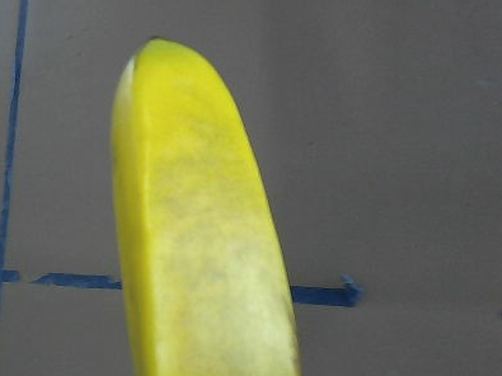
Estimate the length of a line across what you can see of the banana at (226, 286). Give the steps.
Real size ≈ 3.2 cm
Endpoints: (125, 297), (286, 280)
Size in pixels = √((286 − 125)² + (297 − 280)²) = 162 px
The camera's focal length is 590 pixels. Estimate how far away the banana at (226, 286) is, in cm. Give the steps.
Depth = focal length × real size / size in pixels = 590 × 3.2 / 162 = 11.7 cm
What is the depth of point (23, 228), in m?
0.497
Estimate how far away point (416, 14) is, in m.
0.333
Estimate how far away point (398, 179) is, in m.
0.326
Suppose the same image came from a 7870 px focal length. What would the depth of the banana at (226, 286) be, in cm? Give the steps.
Depth = focal length × real size / size in pixels = 7870 × 3.2 / 162 = 155.5 cm
